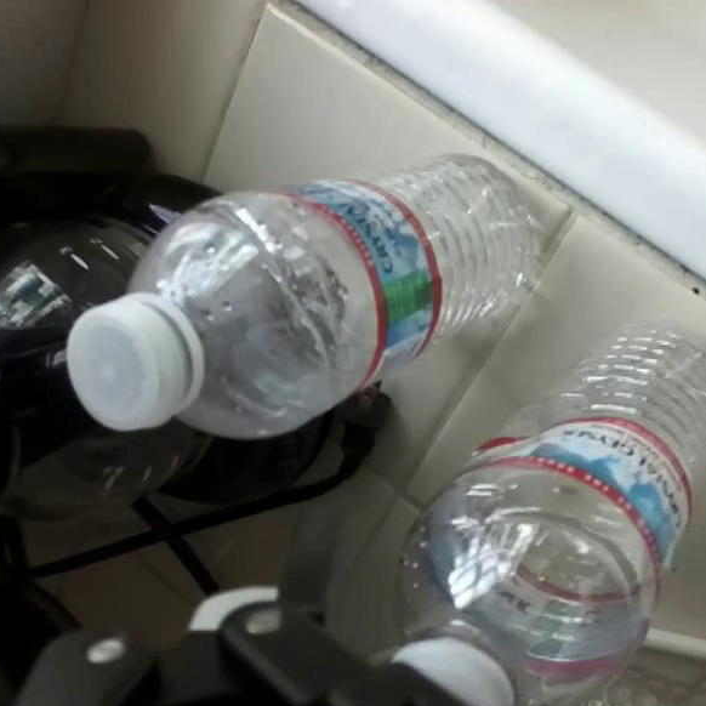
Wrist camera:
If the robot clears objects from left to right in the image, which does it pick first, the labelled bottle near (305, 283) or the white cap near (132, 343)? the white cap
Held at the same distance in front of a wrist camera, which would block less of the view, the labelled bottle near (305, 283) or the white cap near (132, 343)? the white cap
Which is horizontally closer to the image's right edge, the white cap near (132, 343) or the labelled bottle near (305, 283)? the labelled bottle
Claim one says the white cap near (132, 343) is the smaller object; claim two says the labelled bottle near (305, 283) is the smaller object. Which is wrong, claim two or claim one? claim two
